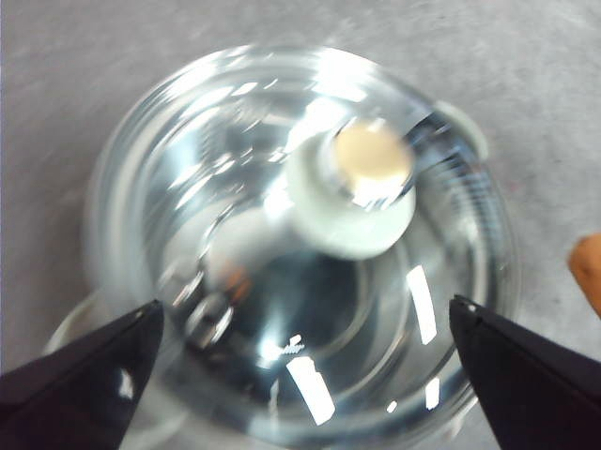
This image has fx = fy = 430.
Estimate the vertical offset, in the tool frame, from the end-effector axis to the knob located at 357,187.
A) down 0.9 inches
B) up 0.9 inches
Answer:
B
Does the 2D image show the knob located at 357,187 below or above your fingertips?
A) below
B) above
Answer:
B
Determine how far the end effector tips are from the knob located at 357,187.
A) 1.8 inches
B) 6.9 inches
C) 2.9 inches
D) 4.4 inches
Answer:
C
